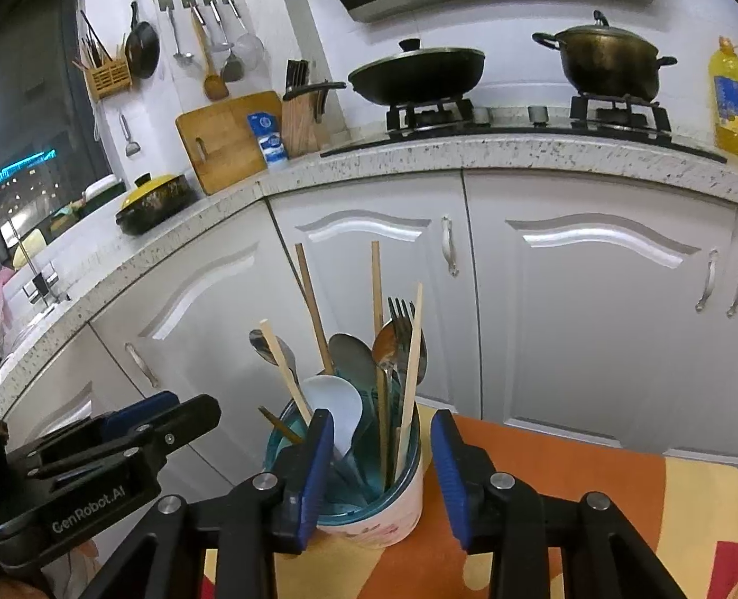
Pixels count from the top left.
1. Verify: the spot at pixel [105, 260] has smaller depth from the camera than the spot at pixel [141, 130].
Yes
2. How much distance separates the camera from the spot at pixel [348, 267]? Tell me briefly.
About 707 millimeters from the camera.
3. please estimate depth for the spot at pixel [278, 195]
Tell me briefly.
I'd say 682 millimeters.
